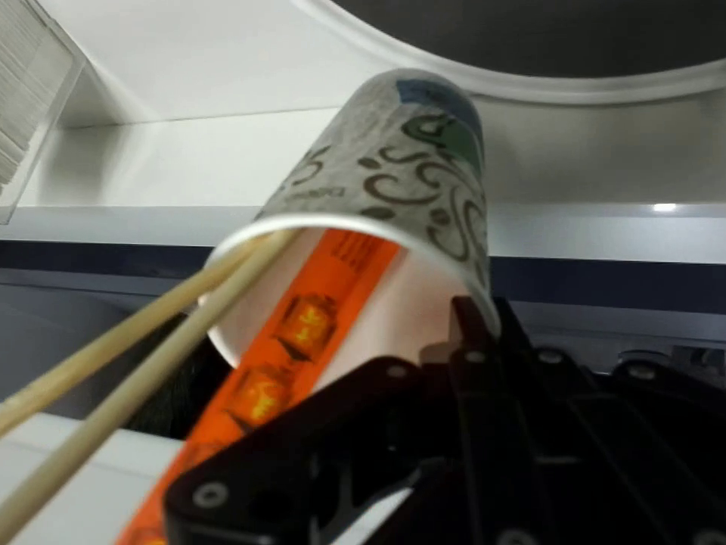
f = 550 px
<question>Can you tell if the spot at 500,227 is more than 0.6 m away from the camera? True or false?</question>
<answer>false</answer>
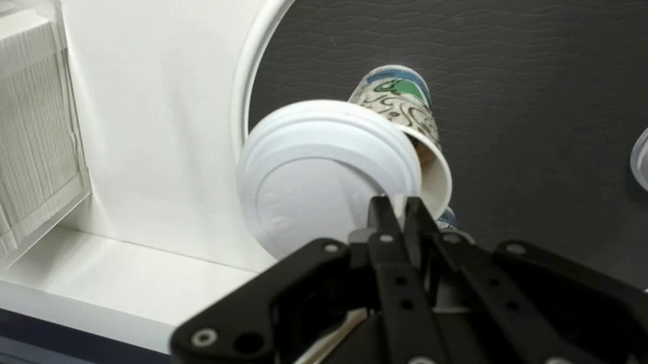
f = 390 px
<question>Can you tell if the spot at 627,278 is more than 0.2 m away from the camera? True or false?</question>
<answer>true</answer>
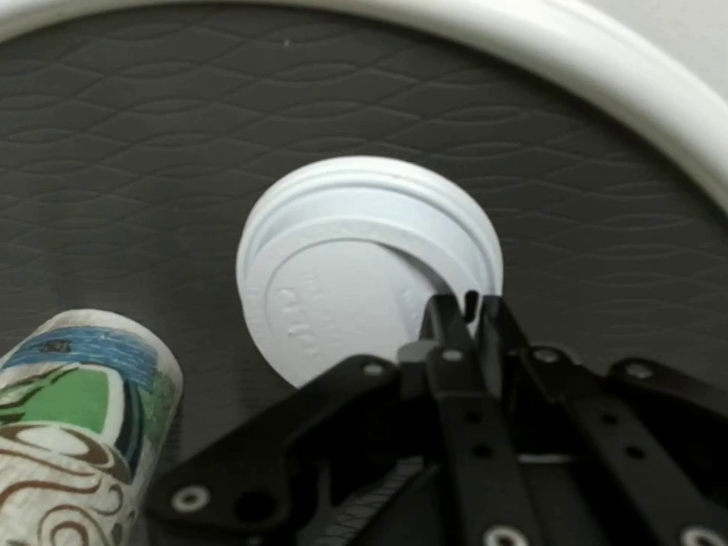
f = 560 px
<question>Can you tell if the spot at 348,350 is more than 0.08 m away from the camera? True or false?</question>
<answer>true</answer>
